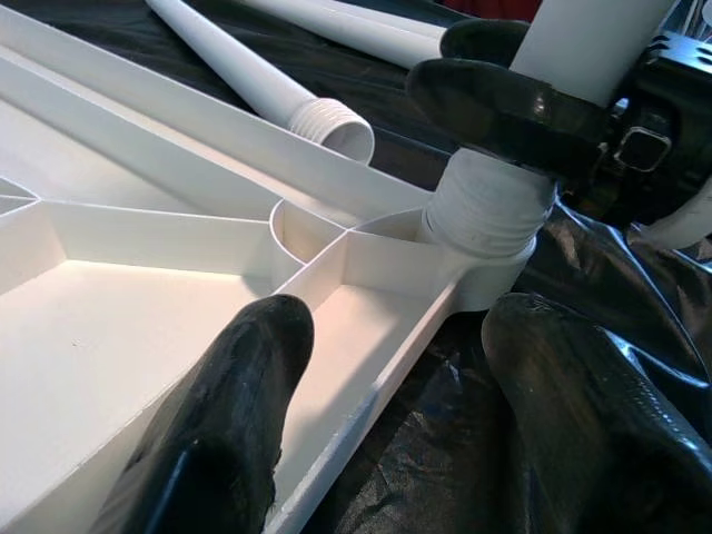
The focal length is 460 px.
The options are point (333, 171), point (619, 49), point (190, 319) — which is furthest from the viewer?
point (333, 171)

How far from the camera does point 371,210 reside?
0.233m

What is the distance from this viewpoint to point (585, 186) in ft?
0.495

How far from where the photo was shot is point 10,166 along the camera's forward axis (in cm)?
24.7

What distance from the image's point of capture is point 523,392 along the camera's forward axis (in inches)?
3.29

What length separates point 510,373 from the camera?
0.090 m

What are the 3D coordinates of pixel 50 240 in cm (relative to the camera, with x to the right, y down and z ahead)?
(-13.4, -1.0, 19.5)

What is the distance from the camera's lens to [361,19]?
442 millimetres

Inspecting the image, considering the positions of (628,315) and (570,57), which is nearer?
(570,57)

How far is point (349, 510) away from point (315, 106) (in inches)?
8.66

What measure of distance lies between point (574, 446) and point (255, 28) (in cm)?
50.7

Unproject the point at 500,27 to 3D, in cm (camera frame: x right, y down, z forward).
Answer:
(5.8, -9.7, 18.4)

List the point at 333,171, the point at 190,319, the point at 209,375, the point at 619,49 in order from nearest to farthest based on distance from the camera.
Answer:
the point at 209,375, the point at 619,49, the point at 190,319, the point at 333,171

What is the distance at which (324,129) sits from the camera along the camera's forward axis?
0.265 m

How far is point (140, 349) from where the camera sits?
0.172 m

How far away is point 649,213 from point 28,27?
1.400 ft

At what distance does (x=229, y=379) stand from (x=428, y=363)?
13.2 cm

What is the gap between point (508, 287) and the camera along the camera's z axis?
0.209 metres

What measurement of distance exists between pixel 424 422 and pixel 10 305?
172 mm

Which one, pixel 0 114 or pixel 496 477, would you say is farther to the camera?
pixel 0 114

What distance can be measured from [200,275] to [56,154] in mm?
137

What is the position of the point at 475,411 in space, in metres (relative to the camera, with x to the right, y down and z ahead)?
(0.044, 0.056, 0.172)

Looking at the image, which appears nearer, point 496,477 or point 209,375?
point 209,375
